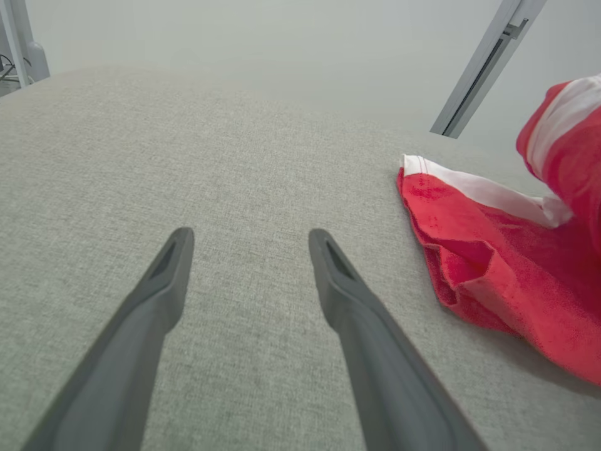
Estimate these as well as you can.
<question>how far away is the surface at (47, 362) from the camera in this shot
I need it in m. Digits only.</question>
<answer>0.115</answer>
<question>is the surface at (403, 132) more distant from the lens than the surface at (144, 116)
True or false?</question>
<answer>True</answer>
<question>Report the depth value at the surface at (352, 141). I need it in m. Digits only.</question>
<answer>0.322</answer>
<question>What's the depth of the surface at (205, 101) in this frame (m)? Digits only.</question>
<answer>0.328</answer>
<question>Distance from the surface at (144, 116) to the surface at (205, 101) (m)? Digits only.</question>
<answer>0.080</answer>
